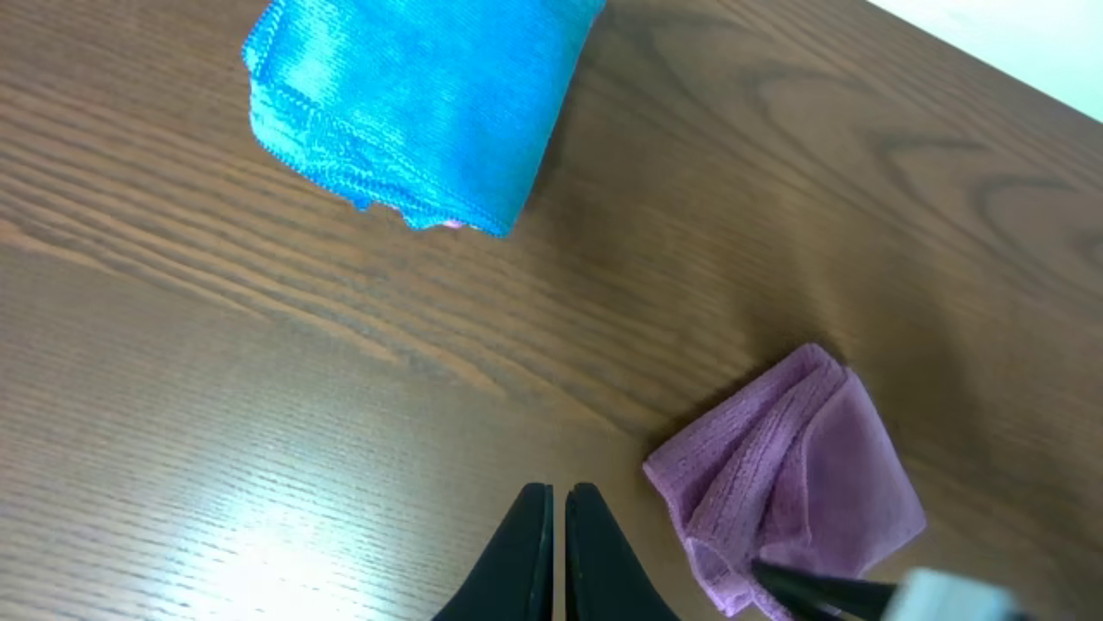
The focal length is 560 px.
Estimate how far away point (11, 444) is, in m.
0.28
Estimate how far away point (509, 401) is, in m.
0.33
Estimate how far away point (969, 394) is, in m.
0.41
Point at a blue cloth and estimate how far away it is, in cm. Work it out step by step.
Pixel: (411, 87)
Opposite edges: (250, 118), (555, 118)
Span in pixels = 555 - 250 = 305 px
Physical span ≈ 13.7 cm
Depth = focal length · physical span / span in pixels = 560 · 13.7 / 305 = 25.2 cm
